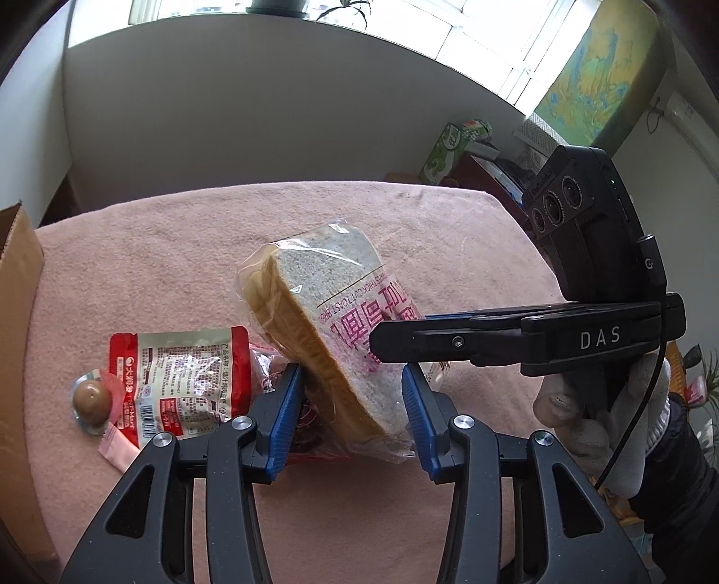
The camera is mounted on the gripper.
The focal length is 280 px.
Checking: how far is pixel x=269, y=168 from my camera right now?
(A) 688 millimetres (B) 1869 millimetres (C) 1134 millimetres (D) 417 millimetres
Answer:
(A)
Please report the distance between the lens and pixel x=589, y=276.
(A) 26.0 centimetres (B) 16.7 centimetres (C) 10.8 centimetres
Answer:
(C)
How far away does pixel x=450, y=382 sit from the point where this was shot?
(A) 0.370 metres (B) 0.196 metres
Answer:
(B)
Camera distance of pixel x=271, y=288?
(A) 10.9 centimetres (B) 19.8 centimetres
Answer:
(A)
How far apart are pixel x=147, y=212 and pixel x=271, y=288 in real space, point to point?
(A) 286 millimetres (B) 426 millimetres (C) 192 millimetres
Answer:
(C)
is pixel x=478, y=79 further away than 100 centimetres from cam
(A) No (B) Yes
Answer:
(B)
